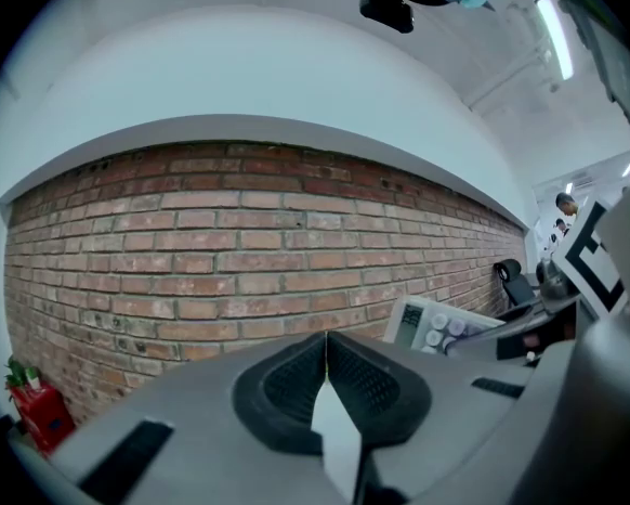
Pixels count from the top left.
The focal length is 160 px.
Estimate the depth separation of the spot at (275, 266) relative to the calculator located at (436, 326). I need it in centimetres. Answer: 27.6 centimetres
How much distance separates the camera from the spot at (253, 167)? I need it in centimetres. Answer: 43.4 centimetres
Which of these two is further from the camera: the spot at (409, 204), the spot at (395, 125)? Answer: the spot at (409, 204)
